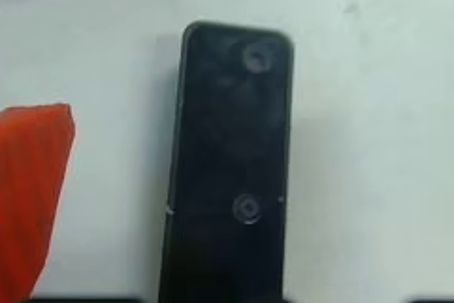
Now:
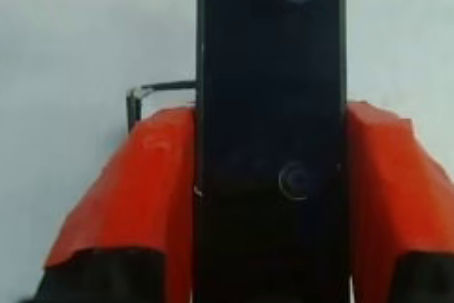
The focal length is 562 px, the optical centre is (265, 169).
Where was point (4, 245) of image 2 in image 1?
out of view
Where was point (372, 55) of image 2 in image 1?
out of view
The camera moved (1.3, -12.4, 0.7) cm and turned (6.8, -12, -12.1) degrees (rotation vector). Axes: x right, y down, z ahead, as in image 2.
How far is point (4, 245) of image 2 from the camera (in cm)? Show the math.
In image 1: out of view, so can't triangulate
Depth: about 17.0 cm
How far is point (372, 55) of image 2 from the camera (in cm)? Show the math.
In image 1: out of view, so can't triangulate
Depth: about 18.7 cm
